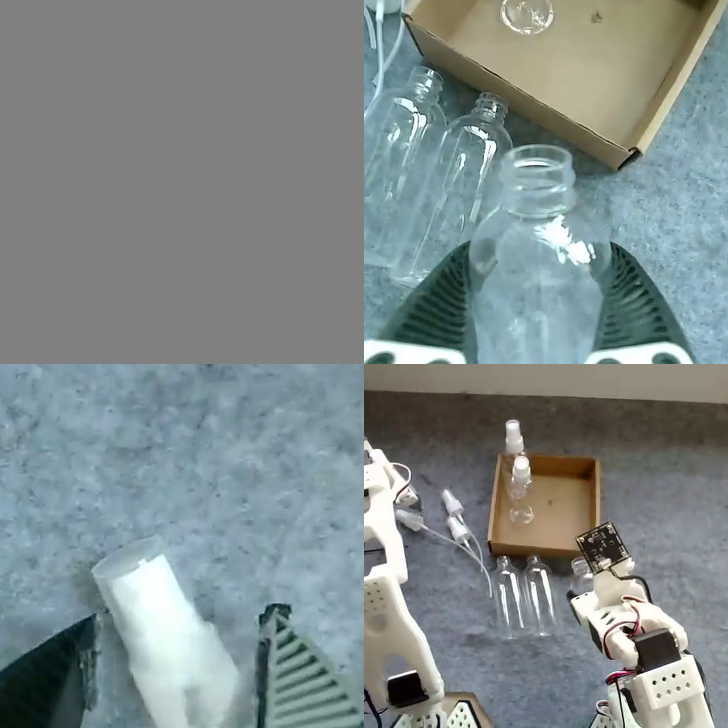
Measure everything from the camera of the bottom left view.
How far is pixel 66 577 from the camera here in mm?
134

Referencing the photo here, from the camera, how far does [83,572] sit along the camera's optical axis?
134 mm

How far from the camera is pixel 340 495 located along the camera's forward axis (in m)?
0.135

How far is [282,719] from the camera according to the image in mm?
98

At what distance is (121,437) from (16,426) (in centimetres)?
2.3

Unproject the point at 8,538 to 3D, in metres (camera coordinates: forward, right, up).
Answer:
(0.129, -0.041, 0.002)

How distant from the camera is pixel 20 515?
5.05 inches

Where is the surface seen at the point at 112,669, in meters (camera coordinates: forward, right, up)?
(0.142, -0.017, -0.031)

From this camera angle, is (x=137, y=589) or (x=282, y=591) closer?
(x=137, y=589)

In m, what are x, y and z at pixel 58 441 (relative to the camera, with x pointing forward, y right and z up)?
(0.125, -0.027, 0.023)

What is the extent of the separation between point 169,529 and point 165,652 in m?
0.029

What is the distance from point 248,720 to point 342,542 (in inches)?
2.02

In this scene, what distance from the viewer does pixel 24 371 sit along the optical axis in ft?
0.393

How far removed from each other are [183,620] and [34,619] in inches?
1.50

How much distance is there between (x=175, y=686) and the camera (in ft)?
0.399

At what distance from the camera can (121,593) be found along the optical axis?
121 millimetres

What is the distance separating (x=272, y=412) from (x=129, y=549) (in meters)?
0.044

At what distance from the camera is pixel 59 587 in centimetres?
13.4
